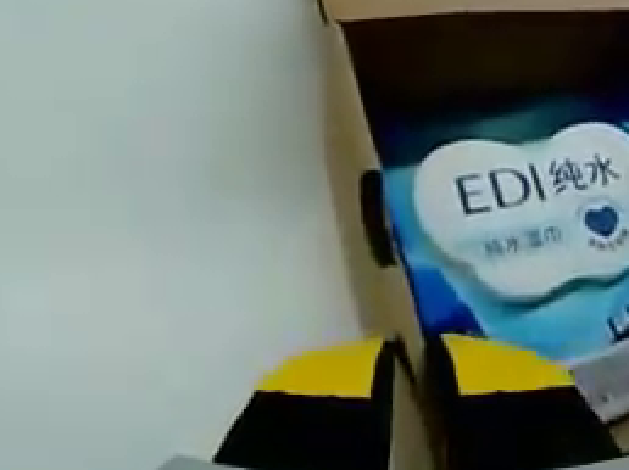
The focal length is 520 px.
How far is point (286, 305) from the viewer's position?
21.9cm

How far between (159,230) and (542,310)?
169mm

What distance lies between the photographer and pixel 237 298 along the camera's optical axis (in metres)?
0.221

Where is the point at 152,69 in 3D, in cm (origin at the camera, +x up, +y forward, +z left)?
(9.0, 27.8, 9.7)

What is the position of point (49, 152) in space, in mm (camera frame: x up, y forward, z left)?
(36, 253, 146)

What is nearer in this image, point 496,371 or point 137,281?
point 496,371

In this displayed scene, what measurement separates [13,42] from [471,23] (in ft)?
0.972

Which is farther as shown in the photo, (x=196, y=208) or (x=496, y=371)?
(x=196, y=208)

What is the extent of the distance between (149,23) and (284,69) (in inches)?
3.91

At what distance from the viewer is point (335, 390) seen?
0.094m

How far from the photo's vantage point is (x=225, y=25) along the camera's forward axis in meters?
0.293

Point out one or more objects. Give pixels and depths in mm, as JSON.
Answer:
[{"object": "table", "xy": [10, 166], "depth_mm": 249}, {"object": "wipes pack", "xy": [559, 227], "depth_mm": 193}]

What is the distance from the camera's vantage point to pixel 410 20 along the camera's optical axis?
0.567 ft

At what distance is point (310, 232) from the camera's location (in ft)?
0.767

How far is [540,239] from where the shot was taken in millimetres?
193

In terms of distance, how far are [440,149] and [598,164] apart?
0.072 m

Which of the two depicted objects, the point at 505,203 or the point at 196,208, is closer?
the point at 505,203

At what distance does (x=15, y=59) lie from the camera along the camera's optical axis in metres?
0.284
